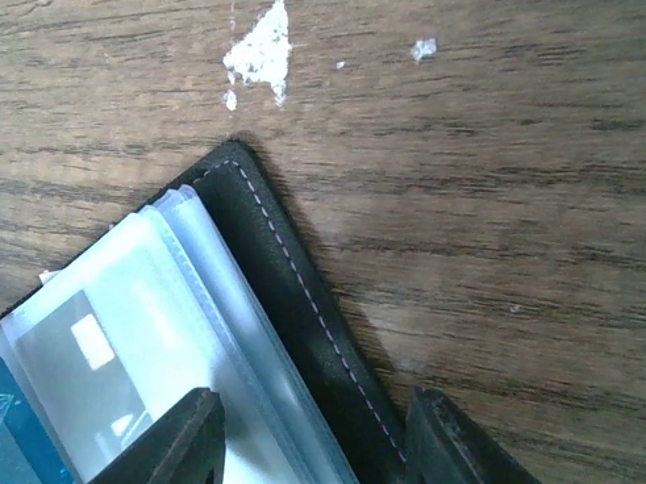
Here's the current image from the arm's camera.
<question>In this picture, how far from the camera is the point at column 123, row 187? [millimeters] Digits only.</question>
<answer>116</answer>
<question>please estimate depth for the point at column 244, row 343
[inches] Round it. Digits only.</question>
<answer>4</answer>
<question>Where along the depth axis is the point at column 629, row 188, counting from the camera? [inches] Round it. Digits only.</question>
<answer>3</answer>
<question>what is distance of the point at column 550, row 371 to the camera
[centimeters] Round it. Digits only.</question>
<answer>9</answer>
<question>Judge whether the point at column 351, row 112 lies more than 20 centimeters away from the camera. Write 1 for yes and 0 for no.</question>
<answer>0</answer>
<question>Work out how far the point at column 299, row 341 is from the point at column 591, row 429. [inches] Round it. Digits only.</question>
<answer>2</answer>
